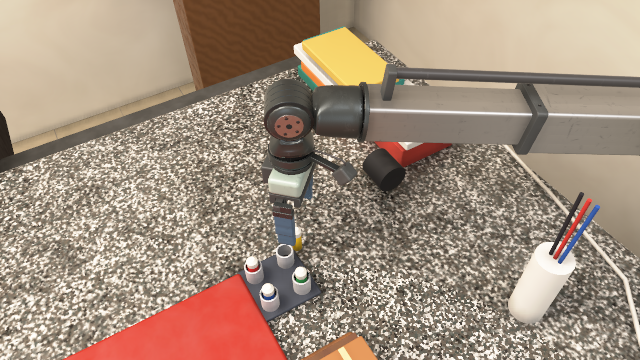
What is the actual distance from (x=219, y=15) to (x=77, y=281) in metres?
1.42

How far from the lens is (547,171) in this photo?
6.487 ft

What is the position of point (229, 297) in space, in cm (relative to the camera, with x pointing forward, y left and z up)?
(83.7, 15.1, -19.6)

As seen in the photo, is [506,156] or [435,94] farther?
[506,156]

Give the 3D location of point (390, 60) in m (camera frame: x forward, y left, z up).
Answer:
(1.301, -0.183, 0.311)

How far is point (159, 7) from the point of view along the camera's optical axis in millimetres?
2204

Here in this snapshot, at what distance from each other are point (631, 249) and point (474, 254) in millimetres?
1204

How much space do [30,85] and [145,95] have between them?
1.625 feet

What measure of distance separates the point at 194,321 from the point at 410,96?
490 mm

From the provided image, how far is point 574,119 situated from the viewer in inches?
26.67

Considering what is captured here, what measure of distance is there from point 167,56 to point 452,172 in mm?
1769

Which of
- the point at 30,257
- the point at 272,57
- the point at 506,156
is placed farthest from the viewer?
the point at 272,57

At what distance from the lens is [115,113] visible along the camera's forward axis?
2387 millimetres

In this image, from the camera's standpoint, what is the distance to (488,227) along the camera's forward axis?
93.9 cm

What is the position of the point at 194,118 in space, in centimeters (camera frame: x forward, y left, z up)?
(116.4, 29.2, 14.3)

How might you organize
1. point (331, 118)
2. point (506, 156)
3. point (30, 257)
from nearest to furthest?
point (331, 118)
point (30, 257)
point (506, 156)

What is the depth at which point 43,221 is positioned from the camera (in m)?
0.97

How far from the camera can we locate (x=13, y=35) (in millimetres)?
1976

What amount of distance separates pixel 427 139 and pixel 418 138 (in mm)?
13

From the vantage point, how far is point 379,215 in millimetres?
963

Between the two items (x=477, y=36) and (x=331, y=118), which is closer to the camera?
(x=331, y=118)

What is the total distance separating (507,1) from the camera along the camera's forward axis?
1.82 m

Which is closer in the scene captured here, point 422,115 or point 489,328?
point 422,115
